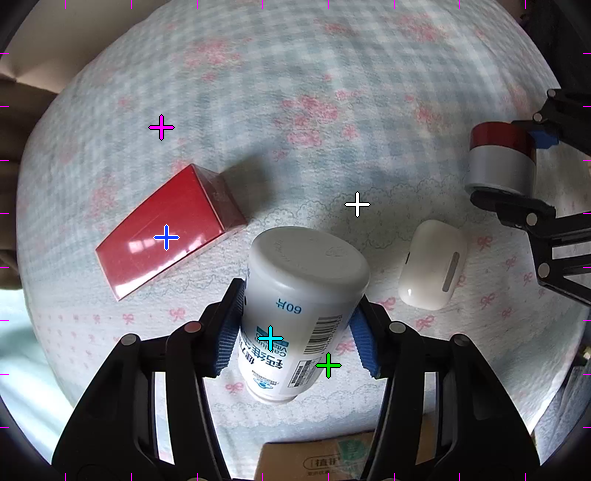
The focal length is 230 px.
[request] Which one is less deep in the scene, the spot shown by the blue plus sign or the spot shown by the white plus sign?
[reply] The spot shown by the blue plus sign.
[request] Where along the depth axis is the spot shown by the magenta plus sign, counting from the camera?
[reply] About 0.143 meters.
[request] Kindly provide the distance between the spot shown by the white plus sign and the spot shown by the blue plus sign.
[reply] About 0.113 meters.
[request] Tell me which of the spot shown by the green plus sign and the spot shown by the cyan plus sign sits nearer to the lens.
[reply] The spot shown by the cyan plus sign.
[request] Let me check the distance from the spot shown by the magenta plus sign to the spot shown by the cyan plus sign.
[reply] About 0.166 meters.
